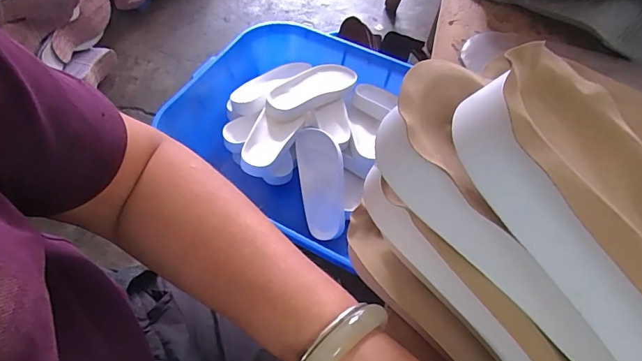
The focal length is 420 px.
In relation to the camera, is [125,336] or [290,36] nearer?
[125,336]

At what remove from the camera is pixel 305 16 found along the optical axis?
162.2cm

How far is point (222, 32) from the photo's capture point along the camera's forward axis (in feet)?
5.124

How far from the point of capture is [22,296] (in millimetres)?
179

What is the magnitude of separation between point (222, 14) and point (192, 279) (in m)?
1.498

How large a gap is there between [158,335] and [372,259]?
219 mm

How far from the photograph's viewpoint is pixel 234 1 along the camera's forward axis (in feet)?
5.308

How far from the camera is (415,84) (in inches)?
7.96

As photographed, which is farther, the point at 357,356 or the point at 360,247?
the point at 360,247

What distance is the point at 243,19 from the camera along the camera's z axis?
62.66 inches

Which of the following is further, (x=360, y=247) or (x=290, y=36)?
(x=290, y=36)

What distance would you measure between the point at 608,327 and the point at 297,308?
14.8 centimetres

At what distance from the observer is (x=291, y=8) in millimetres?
1620

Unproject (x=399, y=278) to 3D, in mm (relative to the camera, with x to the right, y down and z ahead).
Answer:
(54, 67, 290)

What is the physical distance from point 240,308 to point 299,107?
27.74 inches

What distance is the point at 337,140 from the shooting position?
94.2 centimetres

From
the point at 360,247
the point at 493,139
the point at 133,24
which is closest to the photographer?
the point at 493,139

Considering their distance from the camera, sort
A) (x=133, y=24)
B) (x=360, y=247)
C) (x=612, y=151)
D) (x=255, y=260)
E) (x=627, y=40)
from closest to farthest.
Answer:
(x=612, y=151) < (x=255, y=260) < (x=360, y=247) < (x=627, y=40) < (x=133, y=24)

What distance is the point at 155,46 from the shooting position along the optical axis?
1451 millimetres

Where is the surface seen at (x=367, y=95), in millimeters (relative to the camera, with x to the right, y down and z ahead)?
(110, -204, 1013)

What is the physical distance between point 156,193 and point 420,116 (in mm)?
187

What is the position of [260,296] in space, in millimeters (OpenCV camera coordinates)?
(-36, 69, 252)

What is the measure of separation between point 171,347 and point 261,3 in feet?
4.864
